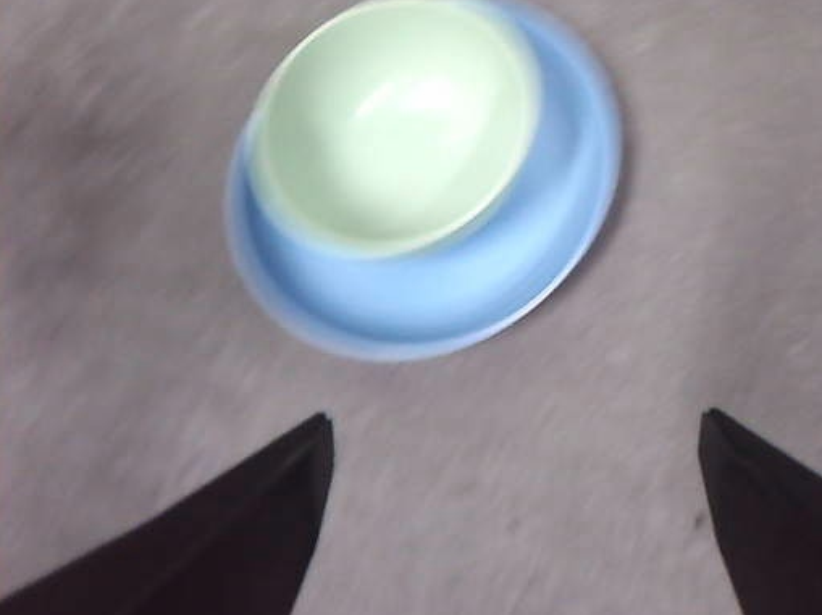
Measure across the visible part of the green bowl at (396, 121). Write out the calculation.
True size ≈ 13.8 cm
Edges: (315, 240), (476, 4)
Size in pixels = √((476 - 315)² + (240 - 4)²) = 286 px
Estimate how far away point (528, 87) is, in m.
0.339
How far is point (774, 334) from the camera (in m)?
0.339
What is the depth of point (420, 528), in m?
0.333
